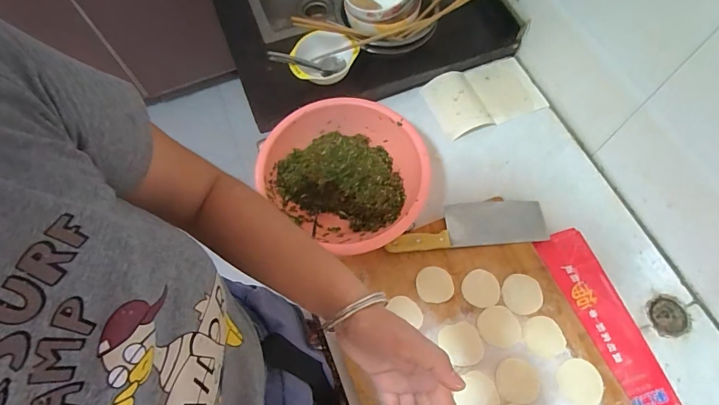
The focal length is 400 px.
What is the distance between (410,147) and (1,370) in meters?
0.62

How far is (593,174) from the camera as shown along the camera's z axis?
77.1 cm

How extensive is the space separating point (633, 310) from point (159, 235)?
73.1cm

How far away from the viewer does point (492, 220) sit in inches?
27.30

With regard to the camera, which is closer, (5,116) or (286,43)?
(5,116)

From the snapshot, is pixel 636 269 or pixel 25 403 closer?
pixel 25 403

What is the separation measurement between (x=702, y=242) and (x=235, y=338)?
0.73m

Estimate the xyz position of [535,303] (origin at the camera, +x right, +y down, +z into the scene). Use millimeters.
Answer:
(287, 164, 648)

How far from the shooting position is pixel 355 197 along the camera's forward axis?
27.59 inches

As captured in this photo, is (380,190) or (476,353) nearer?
(476,353)

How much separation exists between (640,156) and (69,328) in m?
0.80

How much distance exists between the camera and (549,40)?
82.7 cm

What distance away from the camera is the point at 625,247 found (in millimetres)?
704

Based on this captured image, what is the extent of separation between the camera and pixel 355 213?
0.72 m

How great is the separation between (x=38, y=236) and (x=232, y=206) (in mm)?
183

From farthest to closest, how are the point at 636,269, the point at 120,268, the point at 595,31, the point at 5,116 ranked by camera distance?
1. the point at 595,31
2. the point at 636,269
3. the point at 120,268
4. the point at 5,116

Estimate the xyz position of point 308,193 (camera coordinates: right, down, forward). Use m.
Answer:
(-0.096, -0.016, 0.744)

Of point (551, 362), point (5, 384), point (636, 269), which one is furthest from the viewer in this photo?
point (636, 269)

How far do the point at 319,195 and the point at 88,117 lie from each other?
1.625 ft

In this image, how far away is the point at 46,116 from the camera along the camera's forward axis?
23.1 cm

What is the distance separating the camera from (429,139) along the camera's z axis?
0.82m

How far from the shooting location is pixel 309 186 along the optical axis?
746 mm

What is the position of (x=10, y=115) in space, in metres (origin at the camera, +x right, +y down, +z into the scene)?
(-0.187, -0.047, 0.212)
